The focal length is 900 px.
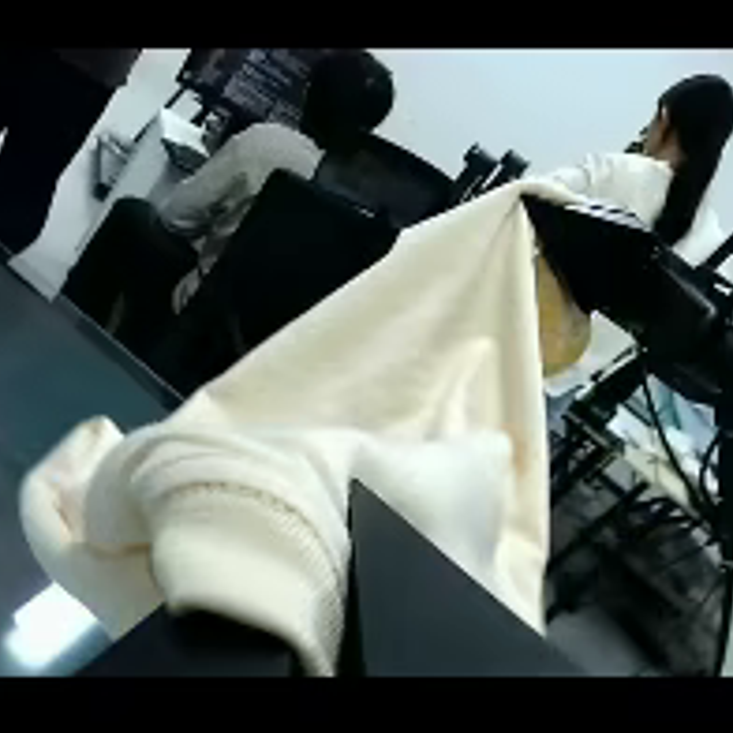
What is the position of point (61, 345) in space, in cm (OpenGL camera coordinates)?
(-42.7, 2.9, -124.3)

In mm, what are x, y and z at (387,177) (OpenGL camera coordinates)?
(43, 398, -1897)

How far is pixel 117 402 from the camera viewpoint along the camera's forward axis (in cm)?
123.0

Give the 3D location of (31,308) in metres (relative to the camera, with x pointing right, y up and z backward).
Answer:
(-0.478, 0.083, -1.266)

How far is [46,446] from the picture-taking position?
1.054 m

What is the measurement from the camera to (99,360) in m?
1.280

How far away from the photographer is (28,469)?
99.9 cm

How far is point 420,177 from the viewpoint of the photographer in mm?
1909

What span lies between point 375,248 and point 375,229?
4.0 cm

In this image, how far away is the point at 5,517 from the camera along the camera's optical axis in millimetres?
914

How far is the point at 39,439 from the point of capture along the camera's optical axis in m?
1.054

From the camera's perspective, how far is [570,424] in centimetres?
258.0

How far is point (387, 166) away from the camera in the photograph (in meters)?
1.898
